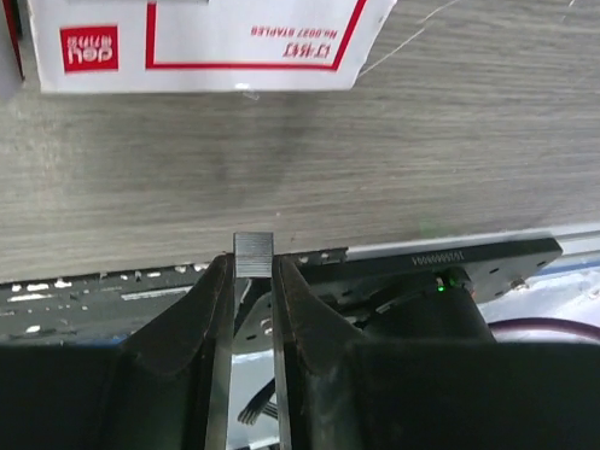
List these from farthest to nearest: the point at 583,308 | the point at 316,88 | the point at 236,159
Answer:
the point at 583,308
the point at 236,159
the point at 316,88

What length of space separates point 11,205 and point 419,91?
12.2 centimetres

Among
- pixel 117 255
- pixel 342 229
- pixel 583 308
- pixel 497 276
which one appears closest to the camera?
pixel 117 255

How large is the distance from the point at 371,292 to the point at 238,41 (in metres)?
0.184

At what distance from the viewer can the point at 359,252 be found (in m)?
0.231

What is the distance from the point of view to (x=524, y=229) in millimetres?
278

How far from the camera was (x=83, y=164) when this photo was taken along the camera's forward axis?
122mm

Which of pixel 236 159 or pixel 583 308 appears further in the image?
pixel 583 308

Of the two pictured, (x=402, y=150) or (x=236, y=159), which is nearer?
(x=236, y=159)

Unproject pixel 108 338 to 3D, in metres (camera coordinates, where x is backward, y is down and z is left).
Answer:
(-0.220, 0.054, 0.091)

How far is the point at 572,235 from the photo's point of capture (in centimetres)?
31.5

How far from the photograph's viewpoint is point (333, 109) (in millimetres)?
137

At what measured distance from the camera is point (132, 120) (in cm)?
11.4

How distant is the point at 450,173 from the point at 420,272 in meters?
0.070

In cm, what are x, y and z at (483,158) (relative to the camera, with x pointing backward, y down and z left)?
(-19.1, -2.6, -7.2)

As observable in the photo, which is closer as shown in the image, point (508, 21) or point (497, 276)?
point (508, 21)

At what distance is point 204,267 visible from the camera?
7.52 inches

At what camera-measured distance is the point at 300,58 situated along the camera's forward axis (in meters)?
0.102

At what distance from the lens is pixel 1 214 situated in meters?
0.127

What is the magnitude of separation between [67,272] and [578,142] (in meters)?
0.211

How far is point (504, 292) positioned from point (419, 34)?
27.5cm

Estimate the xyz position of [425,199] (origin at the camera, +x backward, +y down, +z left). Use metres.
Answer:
(-0.205, -0.011, -0.053)

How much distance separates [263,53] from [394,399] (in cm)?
8.1
